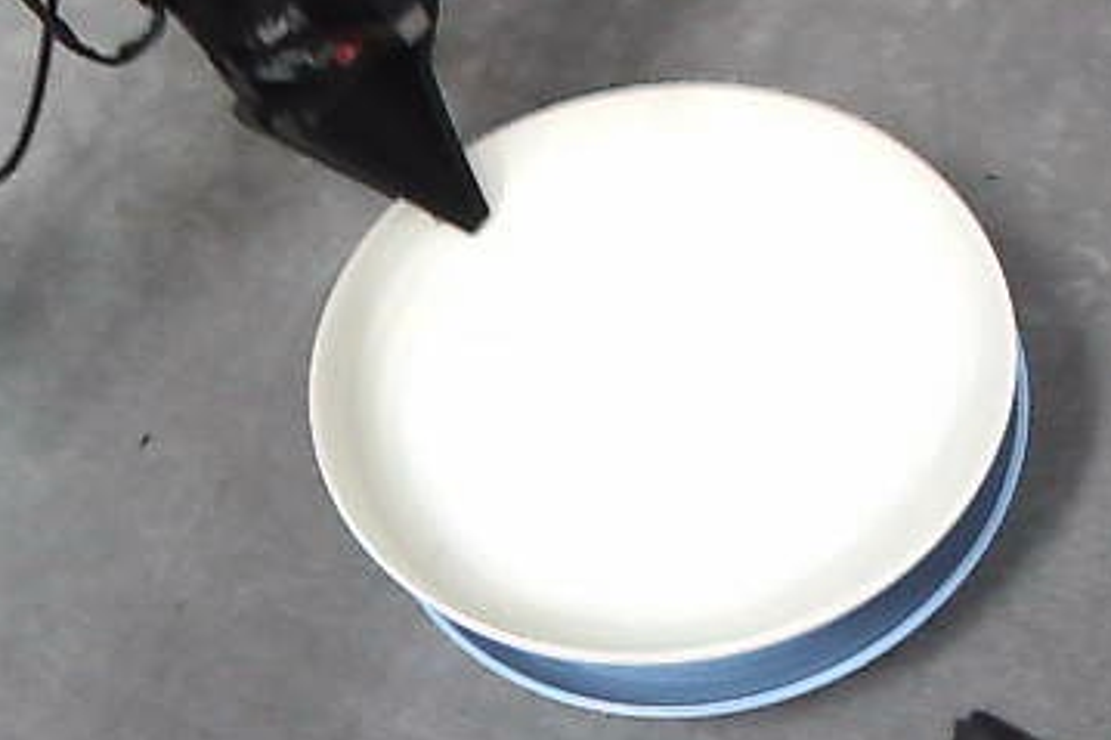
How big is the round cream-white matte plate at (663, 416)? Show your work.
Real size ≈ 20.7 cm
Opposite edges: (311, 373), (1013, 373)
Apparent size = 1013 − 311 = 702 px
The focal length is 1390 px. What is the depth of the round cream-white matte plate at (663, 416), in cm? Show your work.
Distance = focal length × real size / apparent size = 1390 × 20.7 / 702 = 41.0 cm
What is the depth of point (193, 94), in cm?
60.8
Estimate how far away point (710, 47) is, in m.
0.529
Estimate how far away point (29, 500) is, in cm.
52.6
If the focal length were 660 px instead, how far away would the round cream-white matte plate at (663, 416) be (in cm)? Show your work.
Distance = focal length × real size / apparent size = 660 × 20.7 / 702 = 19.5 cm
